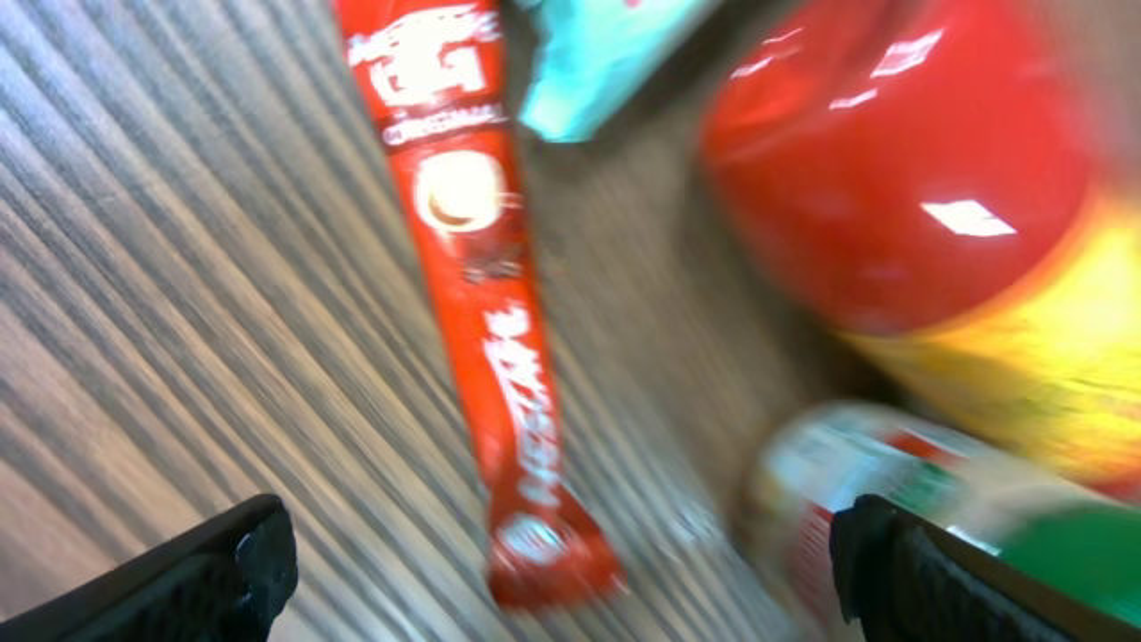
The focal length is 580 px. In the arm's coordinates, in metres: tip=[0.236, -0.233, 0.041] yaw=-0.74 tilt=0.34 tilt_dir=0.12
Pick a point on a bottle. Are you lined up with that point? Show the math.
Bottle: pixel (910, 170)
Going straight down, the gripper lands at: (527, 431)
Gap right in the image ≈ 0.059 m
Gap up in the image ≈ 0.059 m
Image right, in the arm's axes = (cos(yaw), sin(yaw)) = (cos(-0.74), sin(-0.74)) = (0.738, -0.674)
Image up, in the arm's axes = (-sin(yaw), cos(yaw)) = (0.674, 0.738)
Move = gap right × image right + gap up × image up = 0.059 × (0.738, -0.674) + 0.059 × (0.674, 0.738) = (0.083, 0.004) m
Target = tip + move = (0.236, -0.233) + (0.083, 0.004) = (0.319, -0.229) m
Length of the move = √(0.083² + 0.004²) = 0.083 m
Lined up (within 0.02 m)? 0.083 ≥ 0.02, so no
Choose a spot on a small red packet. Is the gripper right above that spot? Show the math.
Small red packet: pixel (421, 43)
Going straight down, the gripper lands at: (527, 431)
Gap right in the image ≈ -0.021 m
Gap up in the image ≈ 0.084 m
Image right, in the arm's axes = (cos(yaw), sin(yaw)) = (cos(-0.74), sin(-0.74)) = (0.738, -0.674)
Image up, in the arm's axes = (-sin(yaw), cos(yaw)) = (0.674, 0.738)
Move = gap right × image right + gap up × image up = -0.021 × (0.738, -0.674) + 0.084 × (0.674, 0.738) = (0.041, 0.076) m
Target = tip + move = (0.236, -0.233) + (0.041, 0.076) = (0.277, -0.157) m
Length of the move = √(0.041² + 0.076²) = 0.086 m
Lined up (within 0.02 m)? 0.086 ≥ 0.02, so no
